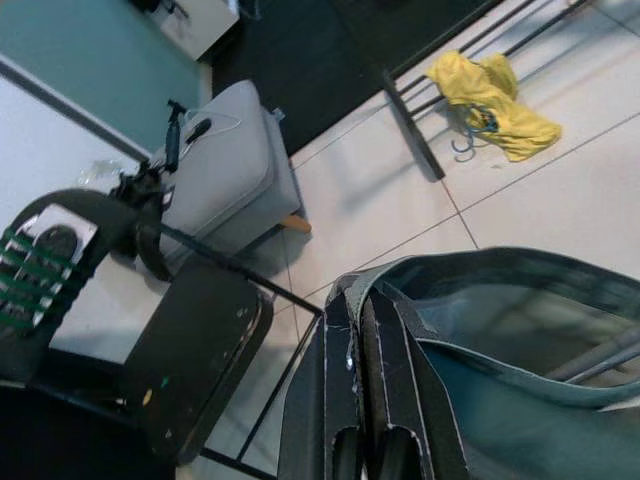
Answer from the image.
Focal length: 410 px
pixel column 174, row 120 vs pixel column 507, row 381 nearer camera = Pixel column 507, row 381.
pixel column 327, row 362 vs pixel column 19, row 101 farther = Pixel column 19, row 101.
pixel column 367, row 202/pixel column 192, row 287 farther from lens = Pixel column 367, row 202.
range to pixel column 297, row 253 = 115.6 cm.
